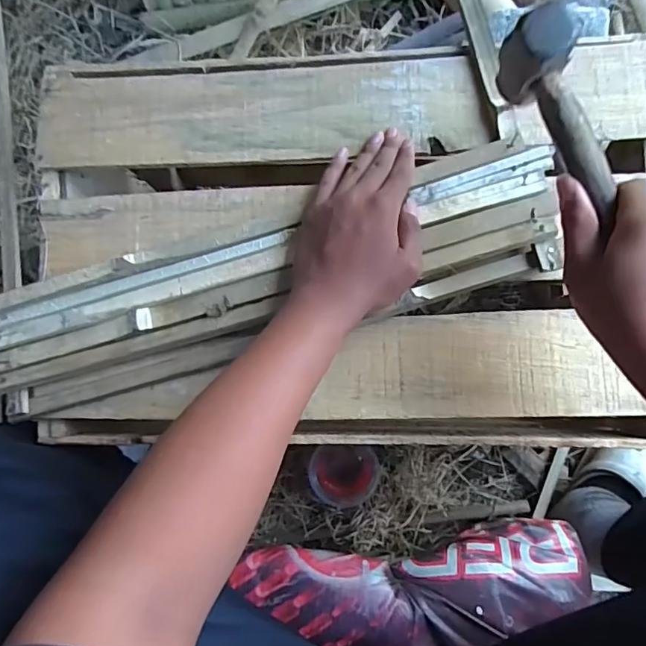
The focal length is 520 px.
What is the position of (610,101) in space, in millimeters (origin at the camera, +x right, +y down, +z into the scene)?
(258, -198, 460)

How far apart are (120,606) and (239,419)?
11.6 cm

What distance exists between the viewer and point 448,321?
0.463 meters

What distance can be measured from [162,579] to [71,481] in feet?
0.646

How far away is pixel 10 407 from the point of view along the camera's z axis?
0.485 metres

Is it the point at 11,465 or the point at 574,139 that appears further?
the point at 11,465

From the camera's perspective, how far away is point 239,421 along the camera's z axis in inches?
12.88

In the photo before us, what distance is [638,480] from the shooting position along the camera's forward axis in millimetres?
619

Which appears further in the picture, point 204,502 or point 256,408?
point 256,408

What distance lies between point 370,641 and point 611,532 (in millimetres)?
307

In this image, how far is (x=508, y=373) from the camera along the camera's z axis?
448 millimetres

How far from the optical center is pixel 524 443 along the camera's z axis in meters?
0.447

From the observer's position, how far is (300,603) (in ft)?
1.665

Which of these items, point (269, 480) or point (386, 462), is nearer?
point (269, 480)

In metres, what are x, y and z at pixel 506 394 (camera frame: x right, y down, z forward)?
(0.160, 0.062, 0.445)

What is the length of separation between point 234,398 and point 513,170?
0.306 metres

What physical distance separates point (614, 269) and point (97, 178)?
1.712 feet

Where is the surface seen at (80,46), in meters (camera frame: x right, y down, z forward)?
(-0.420, -0.480, 0.931)

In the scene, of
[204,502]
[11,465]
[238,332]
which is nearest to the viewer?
[204,502]

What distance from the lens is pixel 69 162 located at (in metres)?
0.507

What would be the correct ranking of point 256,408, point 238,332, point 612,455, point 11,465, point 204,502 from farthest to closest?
1. point 612,455
2. point 238,332
3. point 11,465
4. point 256,408
5. point 204,502

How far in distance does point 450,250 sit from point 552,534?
33.8 centimetres

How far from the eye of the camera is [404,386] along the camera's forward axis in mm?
458
